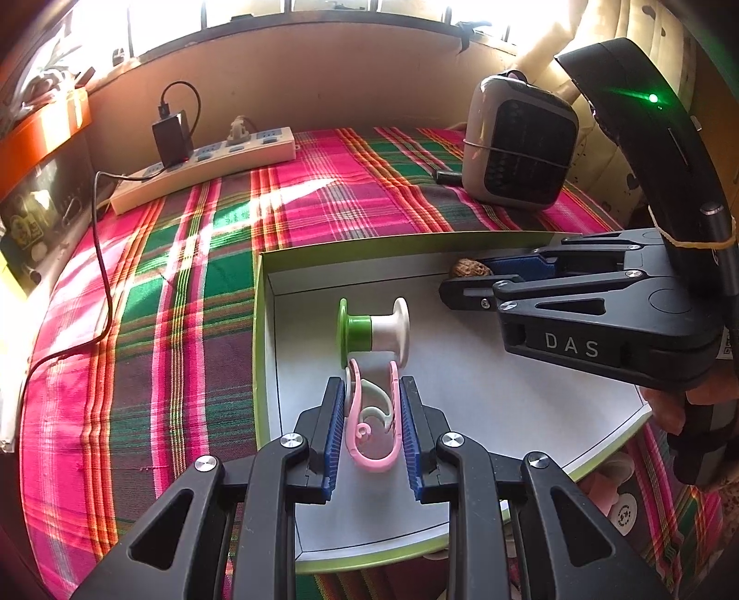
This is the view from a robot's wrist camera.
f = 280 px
is point (298, 327) behind point (210, 420) depth-wise
A. No
B. Yes
Answer:
B.
Estimate the real-world distance between point (298, 327) and point (469, 470).
A. 19.0 cm
B. 49.0 cm
C. 30.5 cm
D. 11.8 cm
Answer:
D.
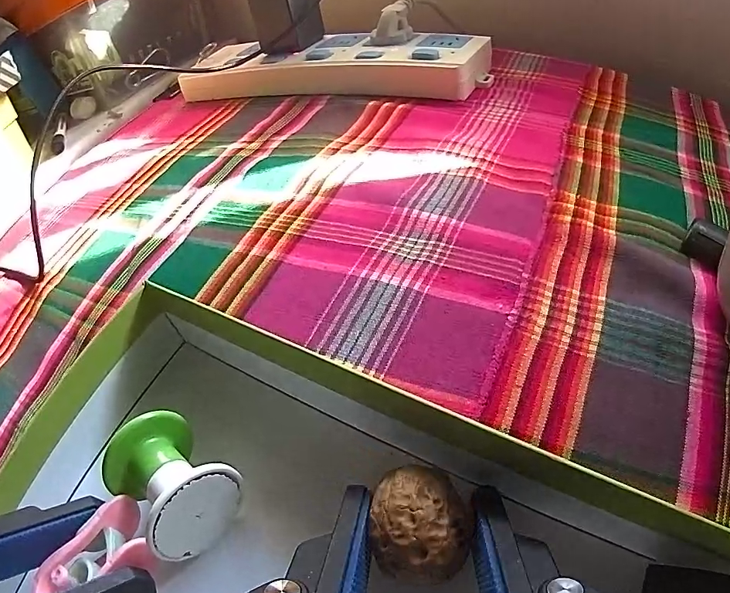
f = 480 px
is point (567, 307) behind point (388, 398) depth-wise
A. Yes
B. No
Answer:
A.
Estimate the real-world distance between point (426, 516) and point (315, 234).
A. 4.1 cm
B. 6.2 cm
C. 14.2 cm
D. 9.4 cm
Answer:
C.
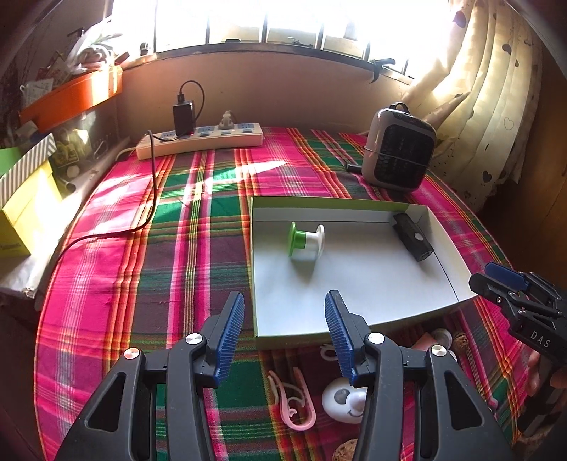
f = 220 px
is point (217, 120) behind point (418, 354) depth-wise
A. Yes
B. No
Answer:
A.
Estimate the real-world distance between point (217, 120) and point (125, 127).
A. 14.9 cm
B. 46.2 cm
C. 26.2 cm
Answer:
C.
